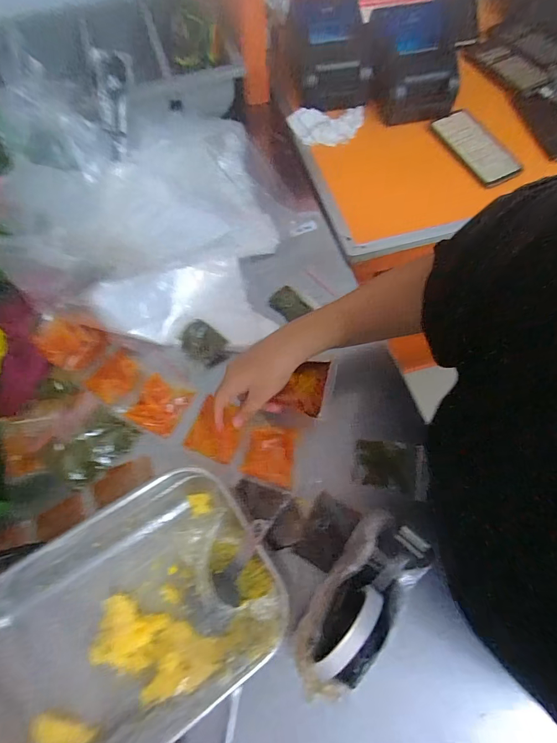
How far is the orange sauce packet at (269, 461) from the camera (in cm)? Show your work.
Opposite edges: (279, 427), (267, 484)
Real span across the line of sight ≈ 7.3 cm
Apparent span = √((279 − 267)² + (484 − 427)²) = 58 px
Focal length ≈ 390 px
Depth = focal length × real span / apparent span = 390 × 7.3 / 58 = 49.1 cm
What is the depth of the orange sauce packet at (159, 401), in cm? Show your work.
Opposite edges: (168, 383), (141, 429)
Real span across the line of sight ≈ 7.4 cm
Apparent span = √((168 − 141)² + (429 − 383)²) = 53 px
Depth = focal length × real span / apparent span = 390 × 7.4 / 53 = 54.5 cm
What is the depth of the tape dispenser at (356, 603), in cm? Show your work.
Opposite edges: (410, 519), (308, 691)
Real span across the line of sight ≈ 20.6 cm
Apparent span = √((410 − 308)² + (691 − 519)²) = 200 px
Depth = focal length × real span / apparent span = 390 × 20.6 / 200 = 40.2 cm
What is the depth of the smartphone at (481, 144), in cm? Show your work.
Opposite edges: (446, 116), (507, 180)
Real span across the line of sight ≈ 15.3 cm
Apparent span = √((507 − 446)² + (180 − 116)²) = 88 px
Depth = focal length × real span / apparent span = 390 × 15.3 / 88 = 67.8 cm
